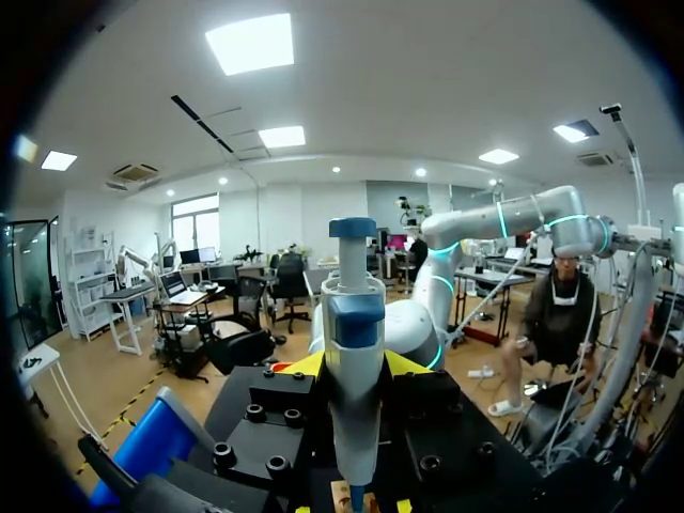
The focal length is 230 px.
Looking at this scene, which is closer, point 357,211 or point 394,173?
point 394,173

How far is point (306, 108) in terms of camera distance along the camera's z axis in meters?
2.017

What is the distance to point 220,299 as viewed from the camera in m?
4.266

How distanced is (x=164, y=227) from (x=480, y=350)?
7.288m

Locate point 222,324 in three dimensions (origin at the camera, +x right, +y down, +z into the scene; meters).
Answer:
(-1.933, 0.843, 2.899)

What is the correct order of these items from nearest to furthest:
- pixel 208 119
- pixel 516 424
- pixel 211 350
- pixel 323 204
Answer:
1. pixel 516 424
2. pixel 211 350
3. pixel 208 119
4. pixel 323 204

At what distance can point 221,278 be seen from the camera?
470.2cm

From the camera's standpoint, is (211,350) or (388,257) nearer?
(211,350)

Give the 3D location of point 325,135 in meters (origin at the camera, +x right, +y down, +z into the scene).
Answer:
(-0.395, -1.884, 2.822)

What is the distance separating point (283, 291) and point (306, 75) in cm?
250.1

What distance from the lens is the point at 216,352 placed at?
3.937ft

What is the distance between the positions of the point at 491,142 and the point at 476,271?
2.225 metres

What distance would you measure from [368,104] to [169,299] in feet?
9.094

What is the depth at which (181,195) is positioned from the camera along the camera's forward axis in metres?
4.037

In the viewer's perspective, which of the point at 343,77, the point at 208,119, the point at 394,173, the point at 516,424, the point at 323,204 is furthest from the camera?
the point at 323,204

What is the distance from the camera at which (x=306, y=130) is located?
2603mm

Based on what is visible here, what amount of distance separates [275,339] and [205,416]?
1.367m

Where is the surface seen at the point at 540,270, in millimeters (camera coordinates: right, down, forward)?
(2441, 43, 2223)

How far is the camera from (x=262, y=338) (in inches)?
51.65

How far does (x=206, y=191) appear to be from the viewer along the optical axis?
14.305 feet

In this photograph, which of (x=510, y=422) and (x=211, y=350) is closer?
(x=510, y=422)

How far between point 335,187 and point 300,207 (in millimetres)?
955

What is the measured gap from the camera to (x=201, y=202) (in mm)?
4769
